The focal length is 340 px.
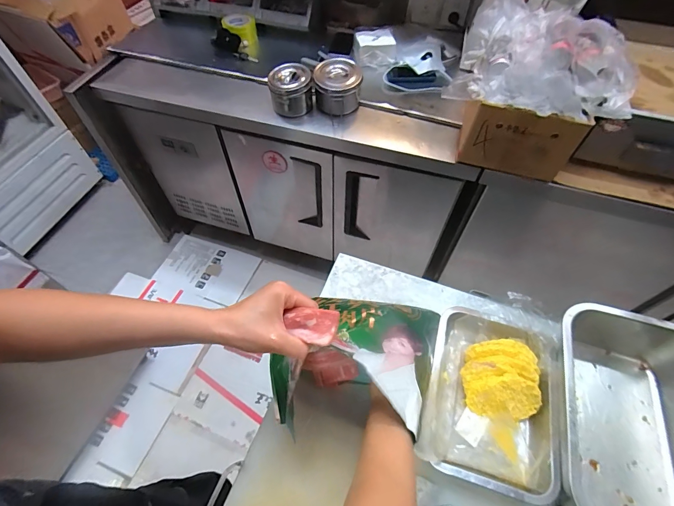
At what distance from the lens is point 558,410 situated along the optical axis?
503 mm

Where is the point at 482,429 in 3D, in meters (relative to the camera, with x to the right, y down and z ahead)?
(0.222, 0.269, 0.522)

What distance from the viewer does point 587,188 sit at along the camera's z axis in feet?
2.639

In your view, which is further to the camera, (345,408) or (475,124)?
(475,124)

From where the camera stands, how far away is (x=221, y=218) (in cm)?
144.4

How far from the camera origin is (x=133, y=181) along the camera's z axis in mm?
1342

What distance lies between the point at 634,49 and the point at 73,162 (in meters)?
2.062

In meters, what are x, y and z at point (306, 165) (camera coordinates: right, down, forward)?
(-0.094, -0.273, 1.065)

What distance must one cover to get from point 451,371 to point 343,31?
1.144 m

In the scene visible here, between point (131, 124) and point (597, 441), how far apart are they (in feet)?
4.772

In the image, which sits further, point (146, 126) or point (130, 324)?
point (146, 126)

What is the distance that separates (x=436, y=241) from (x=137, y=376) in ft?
3.956

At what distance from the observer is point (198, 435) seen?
1.180m

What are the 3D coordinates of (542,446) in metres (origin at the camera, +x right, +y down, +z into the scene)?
(0.293, 0.276, 0.490)

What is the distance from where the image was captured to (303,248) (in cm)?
142.3

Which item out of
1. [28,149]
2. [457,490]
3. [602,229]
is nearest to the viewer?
[457,490]

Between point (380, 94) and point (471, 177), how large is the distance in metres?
0.369

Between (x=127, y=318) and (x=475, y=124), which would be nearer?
(x=127, y=318)

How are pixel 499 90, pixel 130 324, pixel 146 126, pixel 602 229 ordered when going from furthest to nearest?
pixel 146 126
pixel 602 229
pixel 499 90
pixel 130 324

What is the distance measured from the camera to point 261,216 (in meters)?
1.367

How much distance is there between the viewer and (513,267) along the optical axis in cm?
113.8

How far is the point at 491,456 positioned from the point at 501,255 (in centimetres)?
77.4

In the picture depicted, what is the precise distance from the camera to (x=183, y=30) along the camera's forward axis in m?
1.176
